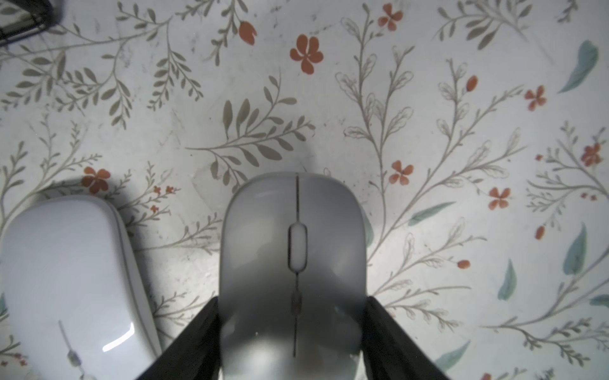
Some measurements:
1. Roughly how far is the grey mouse at (293, 250) from the surface at (389, 255) in the actual scene?
Best guess: 3.2 inches.
2. What's the spatial distance between the surface at (89, 240) and the surface at (43, 192)?
It's about 1.8 inches.
3. Compared with the grey mouse at (293, 250), is the surface at (202, 293) farther from the camera? Reply YES or NO.
YES
4. What's the z-distance of the surface at (89, 240) from the camera?
About 4.0 inches from the camera.
5. What's the camera depth reading for the surface at (389, 255)?
It's 5.1 inches away.
6. Need depth of the surface at (485, 62) from the camera.
It's about 4.7 inches away.
7. What's the z-distance of the surface at (43, 192) from the camera?
Somewhere near 4.5 inches.
8. How much distance separates the camera from the surface at (67, 150)?
Roughly 4.4 inches from the viewpoint.
